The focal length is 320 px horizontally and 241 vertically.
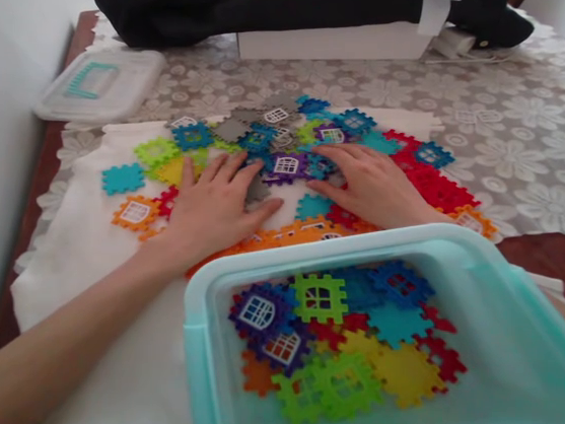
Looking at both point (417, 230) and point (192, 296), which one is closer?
point (192, 296)

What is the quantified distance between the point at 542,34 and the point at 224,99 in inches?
27.85

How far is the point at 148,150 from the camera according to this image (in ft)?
1.368

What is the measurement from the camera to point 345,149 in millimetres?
390

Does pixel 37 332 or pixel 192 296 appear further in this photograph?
pixel 37 332

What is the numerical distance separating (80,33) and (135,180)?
572 millimetres

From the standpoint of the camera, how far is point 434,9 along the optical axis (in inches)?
16.58

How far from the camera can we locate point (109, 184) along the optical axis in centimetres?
39.7

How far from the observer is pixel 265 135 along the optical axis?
438mm

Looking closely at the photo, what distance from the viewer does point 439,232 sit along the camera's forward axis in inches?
11.16

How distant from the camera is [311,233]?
15.33 inches

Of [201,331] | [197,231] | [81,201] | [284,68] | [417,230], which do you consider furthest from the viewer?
[284,68]

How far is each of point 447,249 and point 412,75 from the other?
1.458ft

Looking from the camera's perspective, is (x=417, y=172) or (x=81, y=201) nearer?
(x=81, y=201)

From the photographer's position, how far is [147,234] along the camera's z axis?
1.243 ft

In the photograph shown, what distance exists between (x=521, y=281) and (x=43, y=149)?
0.593 metres

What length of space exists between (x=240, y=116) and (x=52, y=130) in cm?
31.3

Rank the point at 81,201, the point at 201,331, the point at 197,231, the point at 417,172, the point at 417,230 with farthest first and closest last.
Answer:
1. the point at 417,172
2. the point at 81,201
3. the point at 197,231
4. the point at 417,230
5. the point at 201,331

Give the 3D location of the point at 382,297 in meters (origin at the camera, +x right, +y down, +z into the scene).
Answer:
(0.093, 0.102, 0.353)

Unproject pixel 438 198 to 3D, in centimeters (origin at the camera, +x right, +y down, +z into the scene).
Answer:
(19.1, -2.6, 42.7)

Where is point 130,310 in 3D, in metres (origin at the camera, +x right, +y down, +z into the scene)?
(-0.138, 0.115, 0.314)

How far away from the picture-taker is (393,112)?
479mm

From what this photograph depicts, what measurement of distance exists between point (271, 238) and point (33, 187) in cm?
34.5
